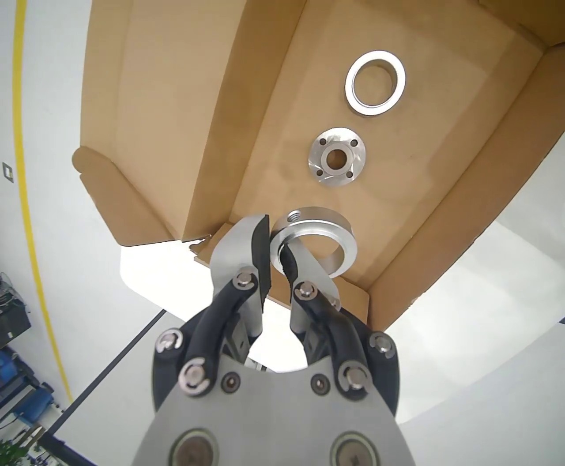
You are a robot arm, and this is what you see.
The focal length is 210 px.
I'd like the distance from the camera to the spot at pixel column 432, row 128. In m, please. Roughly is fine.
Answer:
0.19 metres.
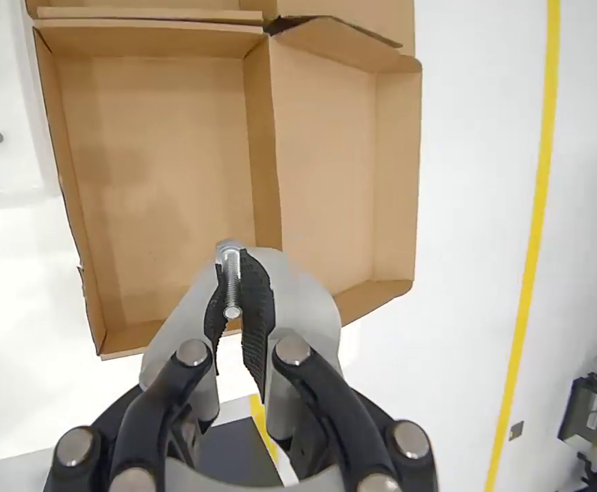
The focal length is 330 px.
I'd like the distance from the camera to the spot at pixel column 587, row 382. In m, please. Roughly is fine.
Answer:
2.24 metres.
